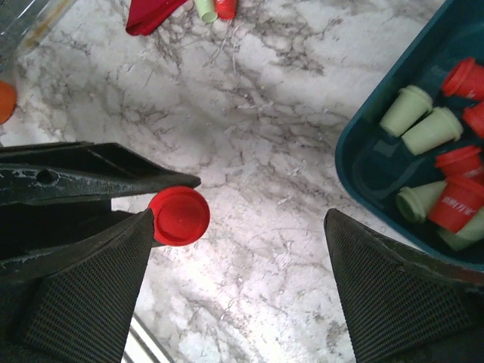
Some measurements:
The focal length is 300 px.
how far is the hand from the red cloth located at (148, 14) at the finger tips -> roughly 43.2 centimetres
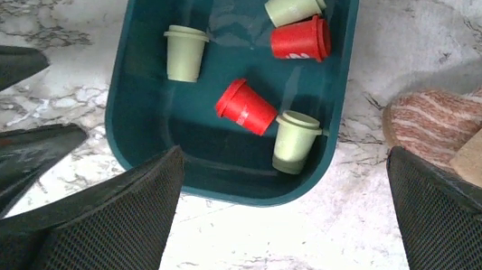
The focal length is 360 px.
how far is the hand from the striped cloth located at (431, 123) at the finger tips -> roughly 15.9 centimetres
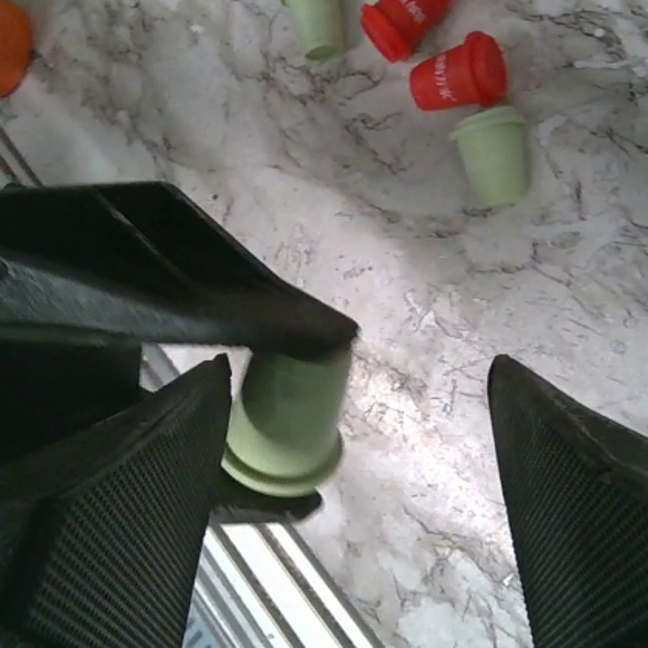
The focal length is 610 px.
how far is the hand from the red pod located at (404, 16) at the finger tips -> roughly 23.2 centimetres
